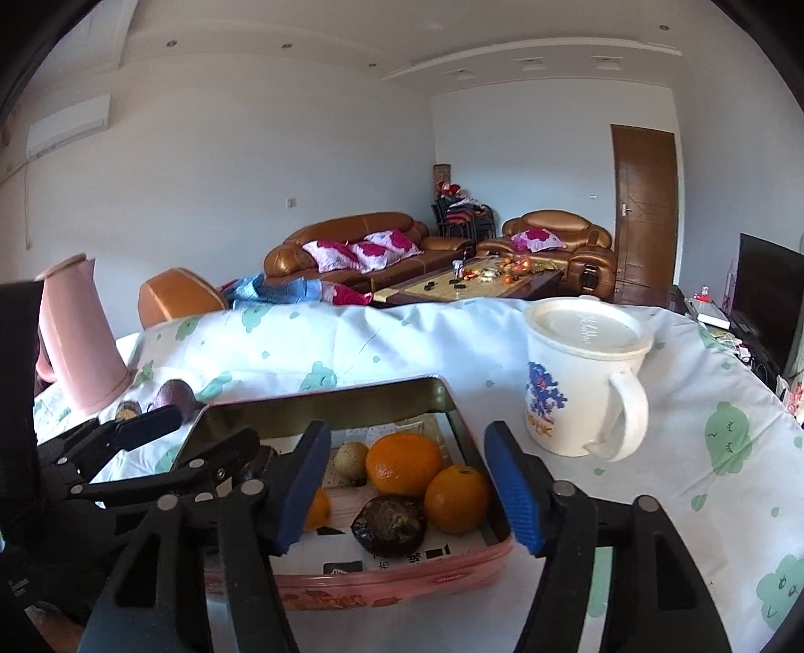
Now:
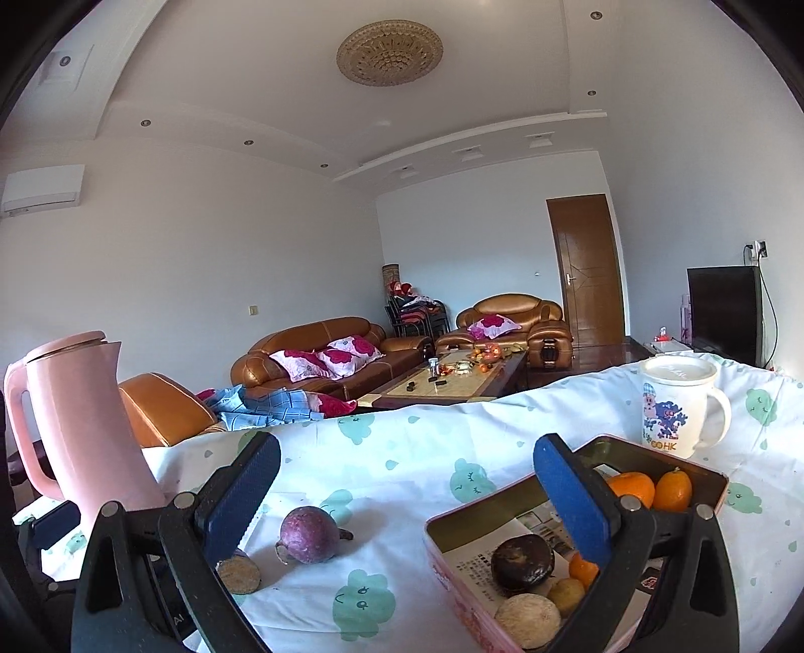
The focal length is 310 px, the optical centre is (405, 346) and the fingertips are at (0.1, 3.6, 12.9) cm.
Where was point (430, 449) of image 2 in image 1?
[298, 346]
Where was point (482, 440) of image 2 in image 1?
[342, 347]
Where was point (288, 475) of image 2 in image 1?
[198, 355]
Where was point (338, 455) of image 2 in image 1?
[233, 341]
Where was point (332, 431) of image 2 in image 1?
[236, 319]
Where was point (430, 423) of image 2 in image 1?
[306, 321]
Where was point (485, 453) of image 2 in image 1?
[341, 361]
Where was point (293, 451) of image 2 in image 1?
[207, 335]
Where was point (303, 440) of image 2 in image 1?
[216, 326]
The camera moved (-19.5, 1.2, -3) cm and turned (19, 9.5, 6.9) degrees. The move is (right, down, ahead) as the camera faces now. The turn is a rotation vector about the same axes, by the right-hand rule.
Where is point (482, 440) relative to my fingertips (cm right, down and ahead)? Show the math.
Same point in image 1: (342, 347)
Lens distortion: small
With the camera's turn undone = (342, 347) rotated by (-19, -9.5, -6.9) degrees = (287, 469)
Disparity in x = 287 - 482 = -195 px
Pixels from centre = 287 - 405 = -118 px
Depth = (focal length * move right - pixels from centre * move ahead) / disparity = (310 * (-19.5) - (-118) * (-3)) / (-195) = (-6045 - 354) / (-195) = -6399 / (-195) = 32.8 cm
Right of the camera ≈ 8.6 cm
Down from the camera ≈ 10.5 cm
From the fingertips = (right, down, depth) - fingertips = (8.6, 10.5, 32.8) - (0.1, 3.6, 12.9) = (8.5, 6.9, 19.9) cm
Between the fingers? no
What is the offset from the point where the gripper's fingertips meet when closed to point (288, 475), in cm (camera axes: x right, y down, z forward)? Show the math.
Same point in image 1: (198, 355)
Lens distortion: too large to triangulate
Depth ≈ 30.8 cm
Right of the camera ≈ -13.1 cm
Down from the camera ≈ 14.6 cm
From the fingertips = (right, down, depth) - fingertips = (-13.1, 14.6, 30.8) - (0.1, 3.6, 12.9) = (-13.2, 11.0, 17.9) cm
Between the fingers? no
